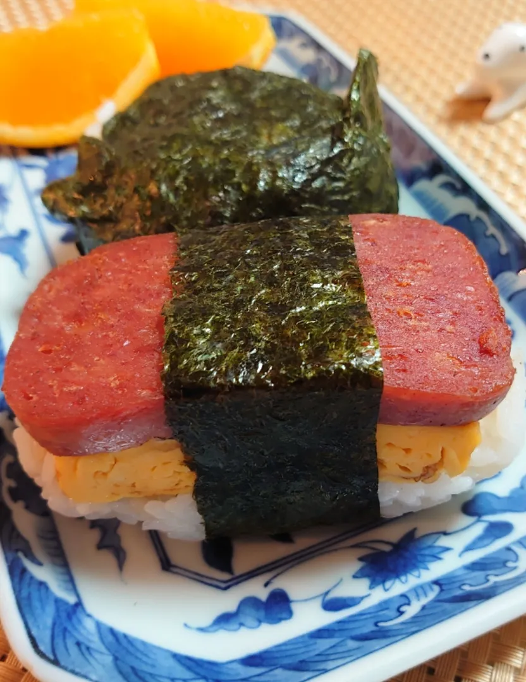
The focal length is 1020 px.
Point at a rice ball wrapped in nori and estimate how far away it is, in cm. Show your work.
Pixel: (231, 156)
Endpoints: (45, 189), (384, 132)
Apparent span = √((384 − 45)² + (189 − 132)²) = 344 px
Real span ≈ 8.0 cm
Distance from the camera = focal length × real span / apparent span = 1020 × 8.0 / 344 = 23.7 cm
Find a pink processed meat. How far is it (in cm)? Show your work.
Pixel: (432, 322)
Endpoints: (397, 215), (467, 422)
Apparent span = √((467 − 397)² + (422 − 215)²) = 219 px
Real span ≈ 4.0 cm
Distance from the camera = focal length × real span / apparent span = 1020 × 4.0 / 219 = 18.6 cm
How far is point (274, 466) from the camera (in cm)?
19.3
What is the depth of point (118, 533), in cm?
20.9
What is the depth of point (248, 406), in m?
0.181
